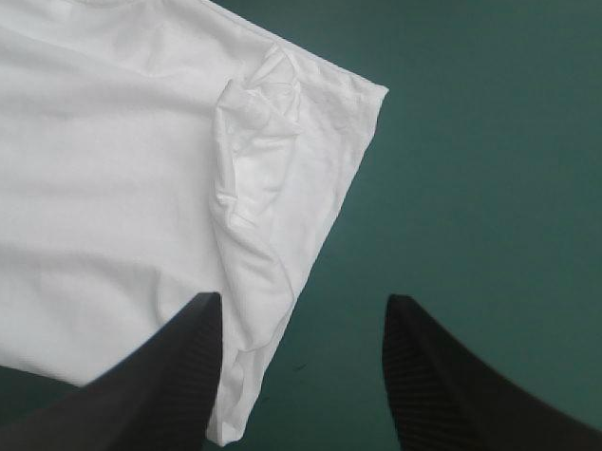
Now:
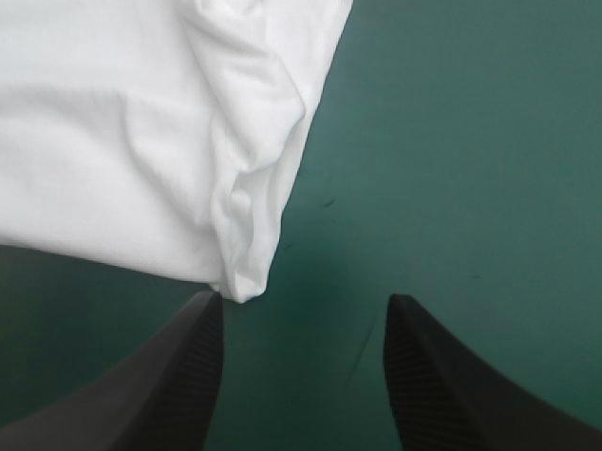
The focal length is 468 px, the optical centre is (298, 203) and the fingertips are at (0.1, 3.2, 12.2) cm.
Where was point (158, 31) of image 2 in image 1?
[191, 219]
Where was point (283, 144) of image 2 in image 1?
[273, 331]
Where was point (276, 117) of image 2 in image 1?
[272, 309]
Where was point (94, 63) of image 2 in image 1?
[139, 241]
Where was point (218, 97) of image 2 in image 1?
[230, 284]
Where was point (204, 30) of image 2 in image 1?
[228, 233]
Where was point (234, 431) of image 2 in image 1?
out of view
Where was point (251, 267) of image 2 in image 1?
[234, 417]
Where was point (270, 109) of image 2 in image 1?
[268, 303]
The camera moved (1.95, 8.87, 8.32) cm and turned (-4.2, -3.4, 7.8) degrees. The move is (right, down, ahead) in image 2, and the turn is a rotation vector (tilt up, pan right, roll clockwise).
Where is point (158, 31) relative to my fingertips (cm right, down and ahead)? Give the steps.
In image 1: (191, 219)
Lens distortion: small
With the camera's turn undone = (191, 219) rotated by (4.2, 3.4, -7.8) degrees = (221, 197)
Shift in y = 197 - 31 = 166 px
Pixels from centre = 197 - 203 = -6 px
Depth = (focal length * move down - pixels from centre * move ahead) / shift = (468 * 8.87 - (-6) * 8.32) / 166 = (4151.16 - (-49.92)) / 166 = 4201.08 / 166 = 25.3 cm
Right of the camera = (x - centre x) * depth / focal length = (158 - 298) * 25.3 / 468 = -7.6 cm
Down from the camera = (y - centre y) * depth / focal length = (31 - 203) * 25.3 / 468 = -9.3 cm
From the fingertips = (right, down, depth) - fingertips = (-7.6, -9.3, 25.3) - (0.1, 3.2, 12.2) = (-7.7, -12.5, 13.1) cm
Between the fingers? no
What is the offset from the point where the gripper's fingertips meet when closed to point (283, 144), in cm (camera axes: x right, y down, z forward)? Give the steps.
In image 1: (273, 331)
Lens distortion: small
With the camera's turn undone = (273, 331) rotated by (4.2, 3.4, -7.8) degrees = (316, 295)
Shift in y = 295 - 144 = 151 px
Pixels from centre = 295 - 203 = 92 px
Depth = (focal length * move down - pixels from centre * move ahead) / shift = (468 * 8.87 - 92 * 8.32) / 151 = (4151.16 - 765.44) / 151 = 3385.72 / 151 = 22.4 cm
Right of the camera = (x - centre x) * depth / focal length = (283 - 298) * 22.4 / 468 = -0.7 cm
Down from the camera = (y - centre y) * depth / focal length = (144 - 203) * 22.4 / 468 = -2.8 cm
From the fingertips = (right, down, depth) - fingertips = (-0.7, -2.8, 22.4) - (0.1, 3.2, 12.2) = (-0.8, -6.0, 10.2) cm
Between the fingers? no
